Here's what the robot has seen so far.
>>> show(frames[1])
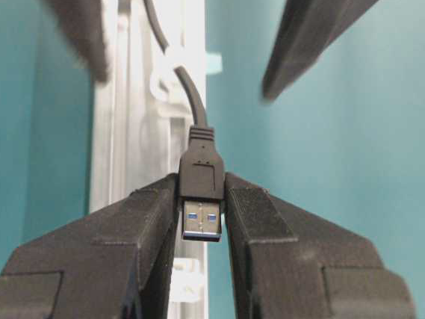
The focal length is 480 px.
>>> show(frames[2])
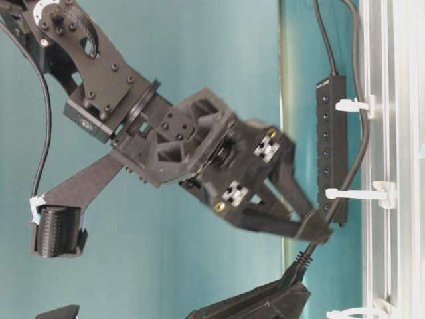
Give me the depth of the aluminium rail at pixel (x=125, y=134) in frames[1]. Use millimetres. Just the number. 253
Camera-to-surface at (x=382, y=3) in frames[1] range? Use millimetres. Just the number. 299
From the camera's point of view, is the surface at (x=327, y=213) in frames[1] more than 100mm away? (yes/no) yes
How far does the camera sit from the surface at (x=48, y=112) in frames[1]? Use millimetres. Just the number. 278
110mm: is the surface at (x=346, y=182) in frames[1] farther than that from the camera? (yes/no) yes
